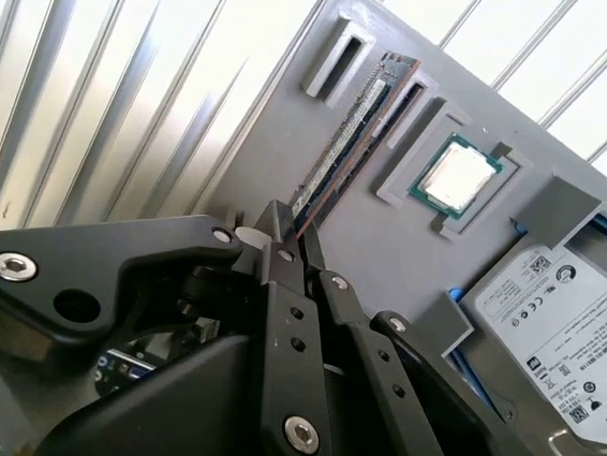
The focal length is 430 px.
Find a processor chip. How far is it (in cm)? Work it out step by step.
Location: (460, 170)
Edge pixels: (435, 208), (477, 149)
Apparent span = √((477 - 435)² + (208 - 149)²) = 72 px
Actual span ≈ 3.7 cm
Depth = focal length · actual span / apparent span = 430 · 3.7 / 72 = 22.1 cm
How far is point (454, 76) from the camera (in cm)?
21.2
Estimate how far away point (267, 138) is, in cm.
22.5
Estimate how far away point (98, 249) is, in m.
0.080
